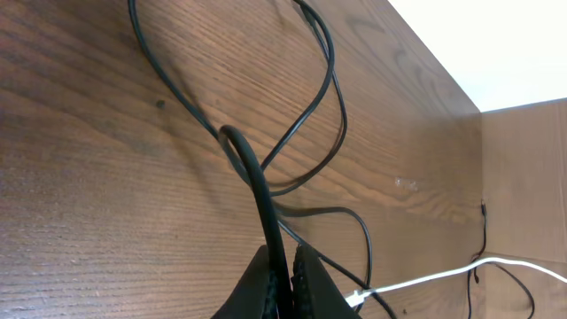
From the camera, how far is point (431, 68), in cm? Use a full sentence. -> The distance from the camera to point (431, 68) is 61.2 cm.
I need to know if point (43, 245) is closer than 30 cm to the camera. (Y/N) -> Y
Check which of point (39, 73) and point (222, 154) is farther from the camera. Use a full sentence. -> When point (39, 73) and point (222, 154) are compared by camera distance, the farther is point (222, 154).
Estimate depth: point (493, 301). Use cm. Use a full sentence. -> The distance from the camera to point (493, 301) is 75.9 cm.
